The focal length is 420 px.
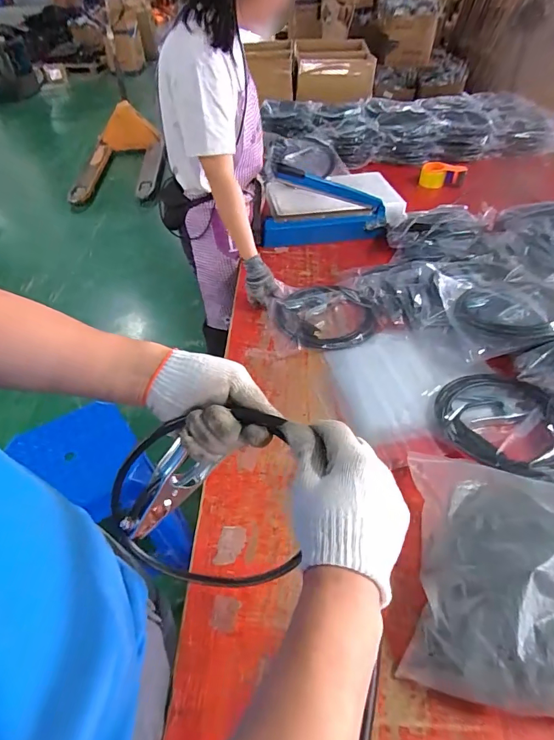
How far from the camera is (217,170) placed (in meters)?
0.970

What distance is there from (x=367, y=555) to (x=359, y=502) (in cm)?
3.6

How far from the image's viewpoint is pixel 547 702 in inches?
20.42

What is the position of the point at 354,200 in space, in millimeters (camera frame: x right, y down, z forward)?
(237, -524, 1277)

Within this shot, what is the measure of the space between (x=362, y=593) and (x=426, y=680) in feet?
1.224

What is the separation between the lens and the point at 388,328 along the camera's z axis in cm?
102.1

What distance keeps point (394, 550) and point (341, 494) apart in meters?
0.060

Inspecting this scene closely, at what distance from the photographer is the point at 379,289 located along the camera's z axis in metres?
1.086

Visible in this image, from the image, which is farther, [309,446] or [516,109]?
[516,109]

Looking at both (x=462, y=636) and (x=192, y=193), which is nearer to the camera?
(x=462, y=636)

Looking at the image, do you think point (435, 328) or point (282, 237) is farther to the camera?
point (282, 237)

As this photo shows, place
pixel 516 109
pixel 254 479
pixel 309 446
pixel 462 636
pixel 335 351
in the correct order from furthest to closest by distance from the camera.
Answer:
pixel 516 109
pixel 335 351
pixel 254 479
pixel 462 636
pixel 309 446

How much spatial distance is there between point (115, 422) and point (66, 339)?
81.8cm

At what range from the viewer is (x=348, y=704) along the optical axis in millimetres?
256

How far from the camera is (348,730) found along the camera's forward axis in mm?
248

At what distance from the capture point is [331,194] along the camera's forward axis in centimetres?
126.2

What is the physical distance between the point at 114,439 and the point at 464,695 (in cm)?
93.5

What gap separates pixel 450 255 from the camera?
1.150 metres

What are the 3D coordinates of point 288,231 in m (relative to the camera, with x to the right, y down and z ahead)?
(0.035, -0.438, 1.294)

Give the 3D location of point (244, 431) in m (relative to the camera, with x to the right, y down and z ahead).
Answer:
(-0.032, 0.058, 0.411)

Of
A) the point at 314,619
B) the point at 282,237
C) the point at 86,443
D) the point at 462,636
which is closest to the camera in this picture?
the point at 314,619

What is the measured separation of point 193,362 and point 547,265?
3.288 feet

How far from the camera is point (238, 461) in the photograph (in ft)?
2.630
